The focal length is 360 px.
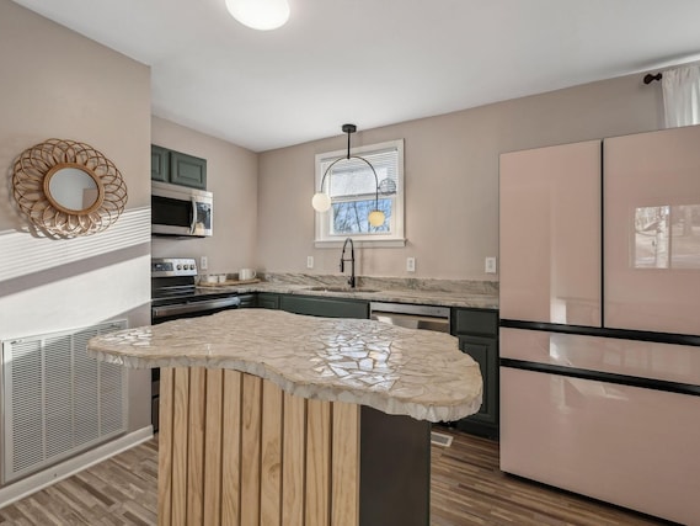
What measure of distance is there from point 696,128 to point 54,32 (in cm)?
333

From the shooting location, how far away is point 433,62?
7.77 ft

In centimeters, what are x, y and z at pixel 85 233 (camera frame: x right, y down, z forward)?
(-157, -17, 211)

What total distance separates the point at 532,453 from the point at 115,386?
2.55m

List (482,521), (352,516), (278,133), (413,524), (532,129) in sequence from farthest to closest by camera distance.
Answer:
(278,133)
(532,129)
(482,521)
(413,524)
(352,516)

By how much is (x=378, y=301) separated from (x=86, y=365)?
1980 mm

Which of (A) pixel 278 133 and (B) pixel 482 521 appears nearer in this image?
(B) pixel 482 521

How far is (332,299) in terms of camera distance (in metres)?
3.10

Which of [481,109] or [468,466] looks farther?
[481,109]

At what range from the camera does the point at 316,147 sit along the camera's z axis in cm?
394

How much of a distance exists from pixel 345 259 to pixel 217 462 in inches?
105

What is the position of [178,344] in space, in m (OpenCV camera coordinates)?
(-0.55, 0.26, 1.15)

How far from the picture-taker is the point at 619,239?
184cm

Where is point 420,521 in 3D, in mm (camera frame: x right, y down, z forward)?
(253, 939, 1318)

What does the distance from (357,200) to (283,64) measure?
5.20ft

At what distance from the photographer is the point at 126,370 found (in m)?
2.37

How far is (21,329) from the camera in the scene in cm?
187

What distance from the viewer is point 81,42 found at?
6.88 feet

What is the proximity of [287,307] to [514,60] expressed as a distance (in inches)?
101

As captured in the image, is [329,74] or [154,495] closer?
[154,495]

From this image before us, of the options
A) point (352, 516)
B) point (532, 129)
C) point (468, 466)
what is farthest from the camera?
point (532, 129)

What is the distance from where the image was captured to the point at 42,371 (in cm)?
193

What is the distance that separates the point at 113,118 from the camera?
7.42ft
